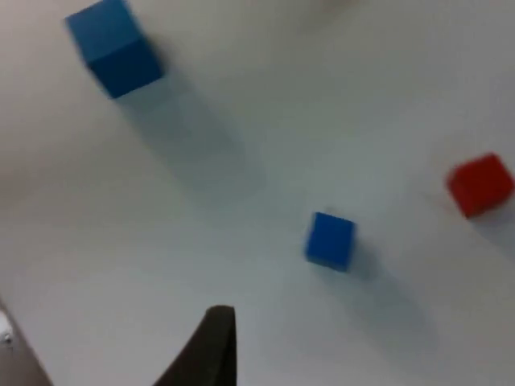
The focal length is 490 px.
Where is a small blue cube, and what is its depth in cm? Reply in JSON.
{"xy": [330, 240], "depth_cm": 32.0}
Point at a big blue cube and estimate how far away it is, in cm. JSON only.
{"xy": [115, 47], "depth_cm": 35.6}
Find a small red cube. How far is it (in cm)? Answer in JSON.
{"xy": [480, 183], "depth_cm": 32.6}
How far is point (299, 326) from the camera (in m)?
0.33
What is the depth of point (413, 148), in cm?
36.9
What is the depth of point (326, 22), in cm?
41.2
